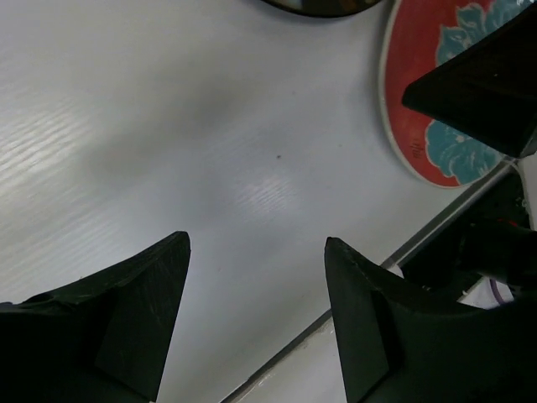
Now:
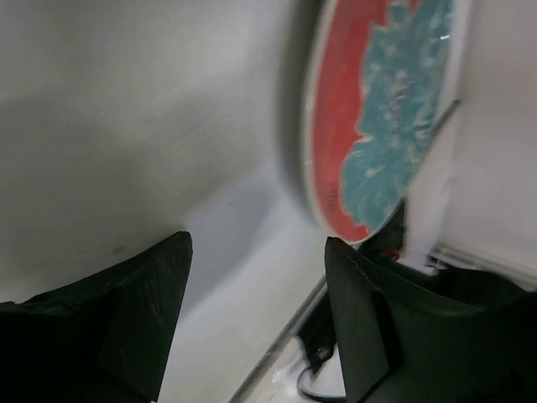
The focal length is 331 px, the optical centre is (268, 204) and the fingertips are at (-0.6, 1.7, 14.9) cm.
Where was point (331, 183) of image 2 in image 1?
[414, 138]
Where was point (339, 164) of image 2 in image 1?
[425, 127]
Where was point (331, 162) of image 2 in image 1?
[416, 125]
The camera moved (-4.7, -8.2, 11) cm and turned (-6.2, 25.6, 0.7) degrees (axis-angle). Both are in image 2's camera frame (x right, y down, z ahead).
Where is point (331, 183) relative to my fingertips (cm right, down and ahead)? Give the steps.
Match in image 1: (414, 138)
Lens distortion: small
Corrected for the turn = (414, 138) rotated by (6.2, -25.6, -0.7) degrees = (258, 106)
Parallax in y = 106 - 183 = -77 px
Pixels from centre = 106 - 204 = -98 px
Depth = (focal length × move down - pixels from centre × move ahead) / parallax = (331 × (-8.2) - (-98) × 11) / (-77) = (-2714.2 - (-1078)) / (-77) = -1636.2 / (-77) = 21.2 cm
Right of the camera = (x - centre x) × depth / focal length = (331 - 268) × 21.2 / 331 = 4.0 cm
Down from the camera = (y - centre y) × depth / focal length = (183 - 204) × 21.2 / 331 = -1.3 cm
From the fingertips = (right, down, depth) - fingertips = (4.0, -1.3, 21.2) - (-0.6, 1.7, 14.9) = (4.6, -3.0, 6.3) cm
Between the fingers? no
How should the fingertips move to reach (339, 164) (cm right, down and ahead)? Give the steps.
Match in image 1: (425, 127)
Lens distortion: small
Corrected for the turn = (425, 127) rotated by (6.2, -25.6, -0.7) degrees = (268, 96)
Parallax in x = 268 - 339 = -71 px
Pixels from centre = 268 - 268 = 0 px
Depth = (focal length × move right - pixels from centre × move ahead) / parallax = (331 × (-4.7) - 0 × 11) / (-71) = (-1555.7 - 0) / (-71) = -1555.7 / (-71) = 21.9 cm
Right of the camera = (x - centre x) × depth / focal length = (339 - 268) × 21.9 / 331 = 4.7 cm
Down from the camera = (y - centre y) × depth / focal length = (164 - 204) × 21.9 / 331 = -2.6 cm
From the fingertips = (right, down, depth) - fingertips = (4.7, -2.6, 21.9) - (-0.6, 1.7, 14.9) = (5.3, -4.3, 7.0) cm
Between the fingers? no
